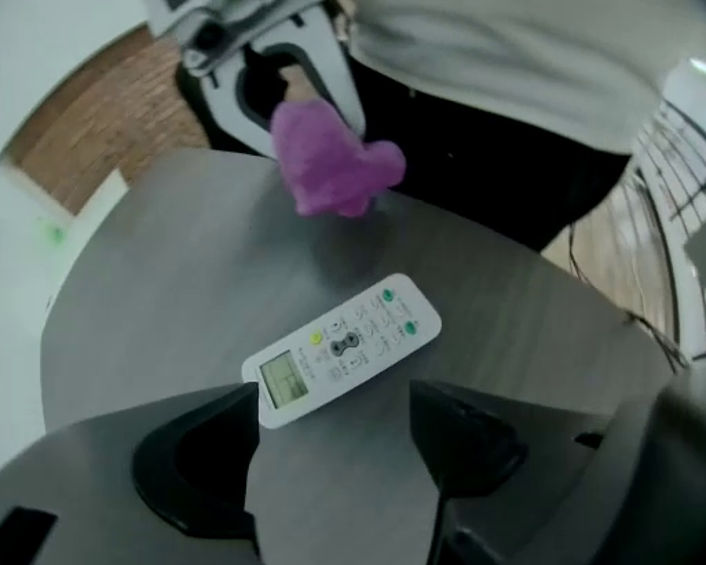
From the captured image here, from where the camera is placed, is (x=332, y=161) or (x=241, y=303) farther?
(x=241, y=303)

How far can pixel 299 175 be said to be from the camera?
10.4 cm

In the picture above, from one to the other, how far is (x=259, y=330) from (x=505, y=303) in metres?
0.197

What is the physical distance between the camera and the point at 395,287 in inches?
5.47

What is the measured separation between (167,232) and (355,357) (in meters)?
0.332

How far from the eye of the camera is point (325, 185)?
10.7 cm

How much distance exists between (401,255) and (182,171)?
0.491 meters

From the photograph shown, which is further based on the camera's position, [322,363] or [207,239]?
[207,239]

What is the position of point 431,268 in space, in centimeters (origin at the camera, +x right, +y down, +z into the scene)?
(6.3, -1.2, 16.4)

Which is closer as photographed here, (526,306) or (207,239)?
(526,306)

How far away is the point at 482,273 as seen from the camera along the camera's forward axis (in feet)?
0.513

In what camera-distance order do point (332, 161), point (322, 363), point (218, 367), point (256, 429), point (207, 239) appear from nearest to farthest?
point (256, 429) → point (332, 161) → point (322, 363) → point (218, 367) → point (207, 239)

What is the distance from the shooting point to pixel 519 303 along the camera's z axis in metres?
0.142

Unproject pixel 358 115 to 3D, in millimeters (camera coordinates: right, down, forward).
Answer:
(5, -108, 114)

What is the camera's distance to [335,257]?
17.9 cm

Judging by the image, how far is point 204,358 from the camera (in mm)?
151

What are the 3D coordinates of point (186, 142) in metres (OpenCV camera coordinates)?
(-1.152, -1.004, 1.038)

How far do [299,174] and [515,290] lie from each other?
0.178 metres

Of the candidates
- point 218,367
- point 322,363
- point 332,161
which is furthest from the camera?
point 218,367

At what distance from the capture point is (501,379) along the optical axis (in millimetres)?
121

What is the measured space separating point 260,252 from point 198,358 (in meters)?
0.117

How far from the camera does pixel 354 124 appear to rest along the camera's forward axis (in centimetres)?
11.8

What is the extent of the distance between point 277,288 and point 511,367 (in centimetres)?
19.3
